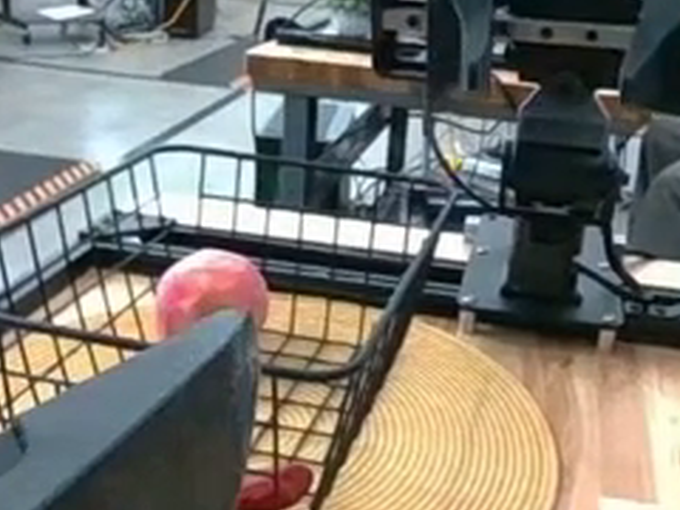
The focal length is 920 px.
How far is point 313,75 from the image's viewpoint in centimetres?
169.3

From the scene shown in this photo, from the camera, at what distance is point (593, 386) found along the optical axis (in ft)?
2.048

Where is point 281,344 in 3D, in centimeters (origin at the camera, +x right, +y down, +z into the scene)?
(-3.8, 6.2, 66.5)

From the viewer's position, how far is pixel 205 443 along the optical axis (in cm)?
9.2

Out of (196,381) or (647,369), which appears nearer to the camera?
(196,381)

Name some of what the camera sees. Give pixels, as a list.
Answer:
- basket (9,321)

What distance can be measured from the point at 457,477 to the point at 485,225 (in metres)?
0.340

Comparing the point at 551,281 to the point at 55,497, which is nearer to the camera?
the point at 55,497

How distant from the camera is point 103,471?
2.86 inches

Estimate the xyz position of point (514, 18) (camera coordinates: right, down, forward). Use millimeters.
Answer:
(85, -115, 434)

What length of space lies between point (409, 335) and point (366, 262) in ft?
0.354

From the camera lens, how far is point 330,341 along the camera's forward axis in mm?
670

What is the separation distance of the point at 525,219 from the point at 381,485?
0.255m

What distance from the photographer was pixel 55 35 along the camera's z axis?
5.410 meters

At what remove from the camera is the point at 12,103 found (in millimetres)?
4381

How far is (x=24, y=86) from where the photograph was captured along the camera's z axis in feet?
15.254

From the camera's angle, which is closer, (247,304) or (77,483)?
(77,483)

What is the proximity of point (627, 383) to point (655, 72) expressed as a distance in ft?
1.073
